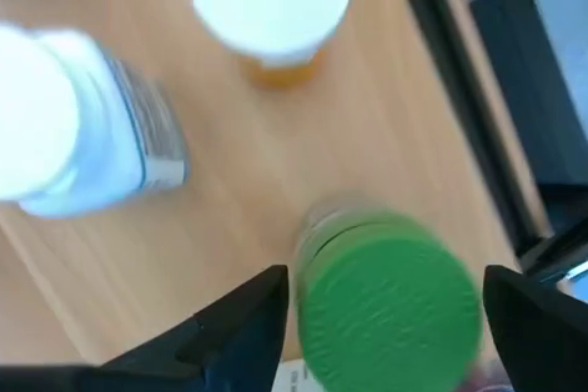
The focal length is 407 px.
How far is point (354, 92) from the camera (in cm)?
17.7
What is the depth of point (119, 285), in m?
0.175
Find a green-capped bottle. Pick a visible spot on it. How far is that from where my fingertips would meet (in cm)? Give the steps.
Where the fingertips would meet: at (380, 292), depth ≈ 10.9 cm
Green-capped bottle: at (384, 306), depth ≈ 9.3 cm
Ahead = object depth − fingertip depth = 9.3 − 10.9 = -1.6 cm
Right of the fingertips ≈ -0.1 cm
Down from the fingertips ≈ 0.0 cm
Distance = √(ahead² + right² + down²) = √((-1.6)² + (-0.1)² + 0.0²) = 1.6 cm
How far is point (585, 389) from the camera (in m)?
0.066
